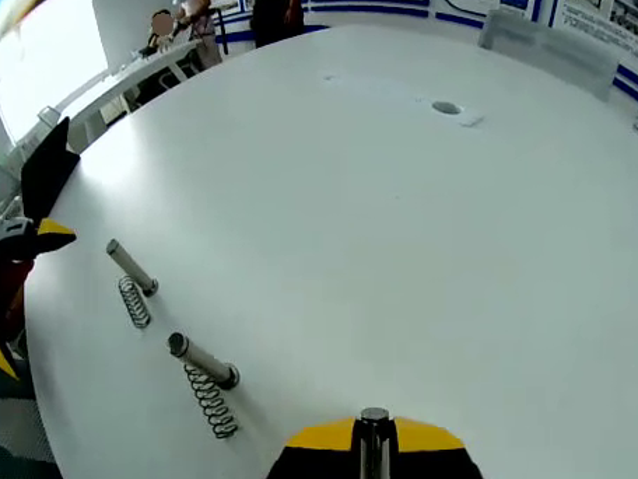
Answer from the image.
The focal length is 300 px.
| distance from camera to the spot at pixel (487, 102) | 36.2 centimeters. |
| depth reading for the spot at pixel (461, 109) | 34.4 centimeters. |
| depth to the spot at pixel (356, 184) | 25.4 centimeters. |
